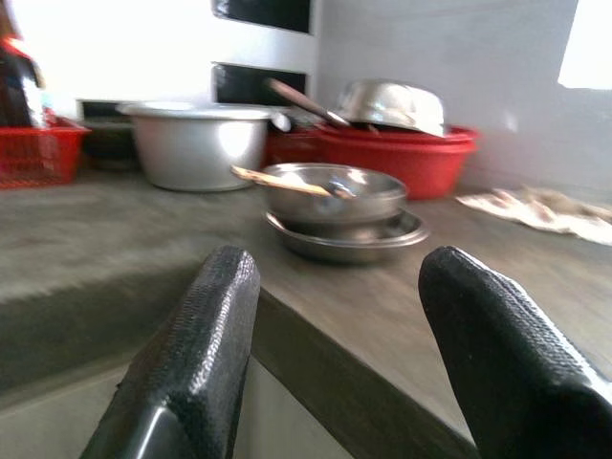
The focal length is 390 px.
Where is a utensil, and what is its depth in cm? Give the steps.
Location: (385, 241)
Edges: (280, 238), (427, 234)
Size in pixels = sqrt((427 - 280)**2 + (238 - 234)**2) = 147 px
True size ~ 14.6 cm
Depth = focal length * true size / size in pixels = 390 * 14.6 / 147 = 38.7 cm
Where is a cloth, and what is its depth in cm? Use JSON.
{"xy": [545, 209], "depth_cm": 59.3}
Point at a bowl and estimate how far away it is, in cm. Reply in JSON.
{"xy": [389, 198], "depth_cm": 38.3}
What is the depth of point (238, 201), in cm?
57.0
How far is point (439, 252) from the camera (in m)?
0.095
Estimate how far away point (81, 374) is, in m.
0.329
